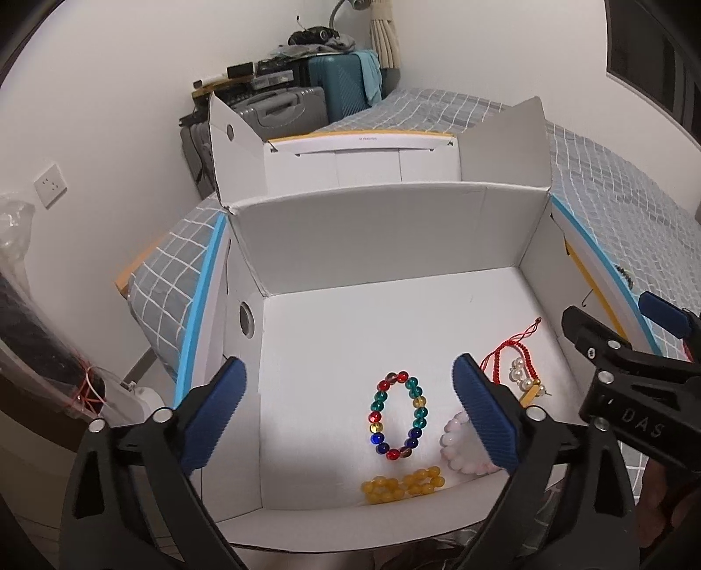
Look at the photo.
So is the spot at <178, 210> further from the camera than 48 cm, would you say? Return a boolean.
True

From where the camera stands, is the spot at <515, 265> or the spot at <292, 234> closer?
spot at <292, 234>

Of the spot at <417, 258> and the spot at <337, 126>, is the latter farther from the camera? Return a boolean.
True

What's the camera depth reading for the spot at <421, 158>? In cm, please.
42.5

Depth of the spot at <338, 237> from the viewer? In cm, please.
25.0

